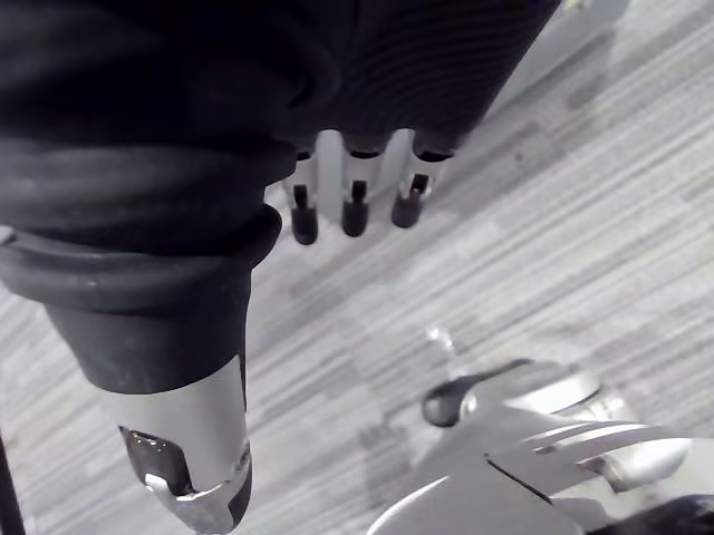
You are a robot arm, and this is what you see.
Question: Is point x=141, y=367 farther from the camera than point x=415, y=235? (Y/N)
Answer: N

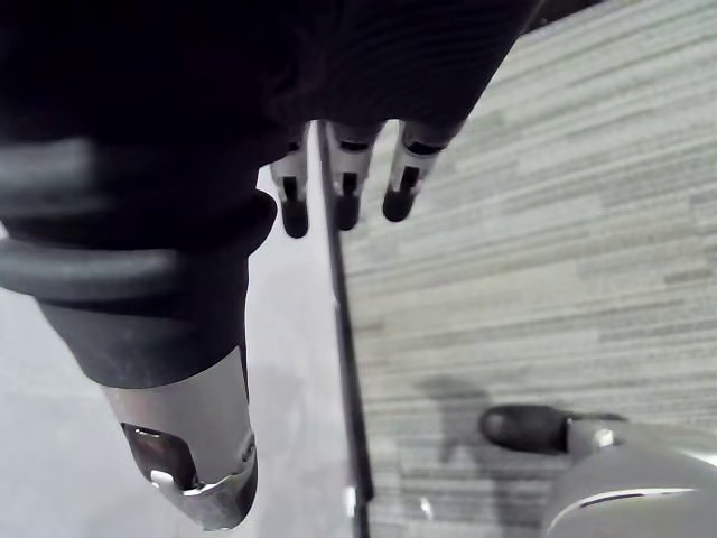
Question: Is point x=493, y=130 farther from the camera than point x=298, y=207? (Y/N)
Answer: Y

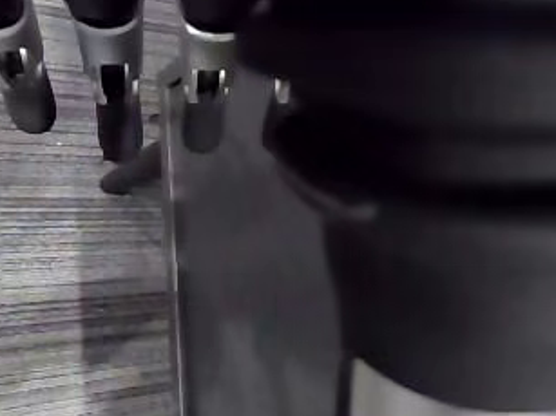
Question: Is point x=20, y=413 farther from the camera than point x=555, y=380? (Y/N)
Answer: Y

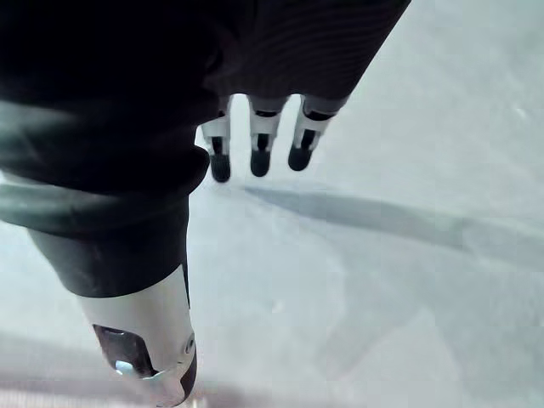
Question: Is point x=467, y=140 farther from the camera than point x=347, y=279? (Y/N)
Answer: Y

